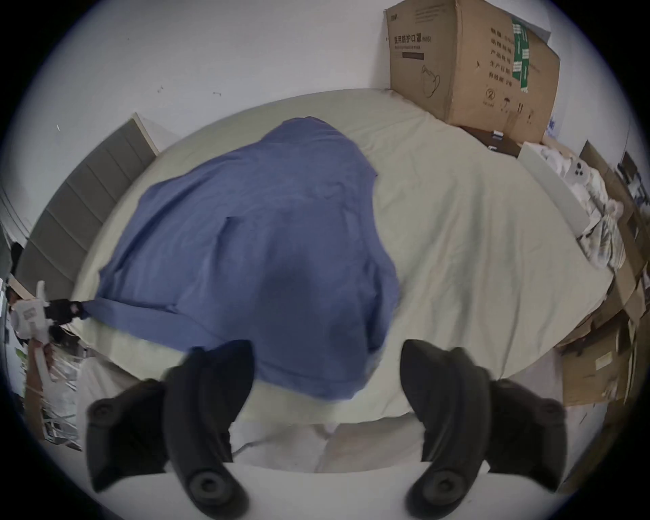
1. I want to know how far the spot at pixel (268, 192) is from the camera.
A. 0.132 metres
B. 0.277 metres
B
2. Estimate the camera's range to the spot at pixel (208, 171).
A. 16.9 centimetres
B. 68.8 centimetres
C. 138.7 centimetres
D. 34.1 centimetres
D
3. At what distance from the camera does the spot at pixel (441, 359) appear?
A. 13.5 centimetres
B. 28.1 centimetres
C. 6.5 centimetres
C
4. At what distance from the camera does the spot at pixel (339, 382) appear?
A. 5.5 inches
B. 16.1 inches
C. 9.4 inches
A
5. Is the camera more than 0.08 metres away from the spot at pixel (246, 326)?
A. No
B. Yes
B
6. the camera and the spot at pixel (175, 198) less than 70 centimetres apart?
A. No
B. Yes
B
